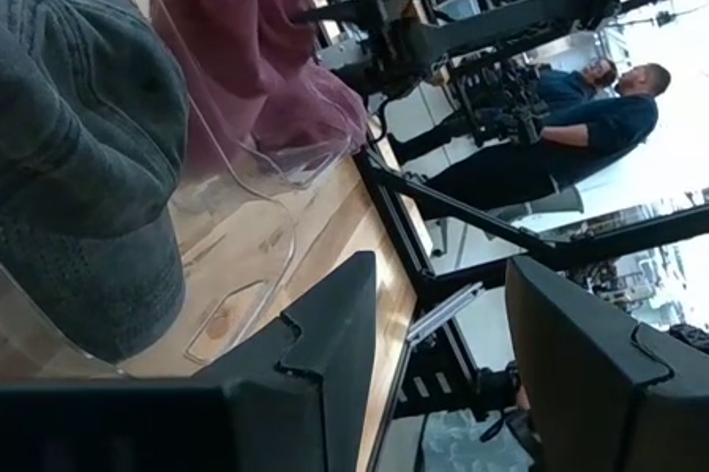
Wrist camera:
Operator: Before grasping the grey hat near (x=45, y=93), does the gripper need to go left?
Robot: Yes
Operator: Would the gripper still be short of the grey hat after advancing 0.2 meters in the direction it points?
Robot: No
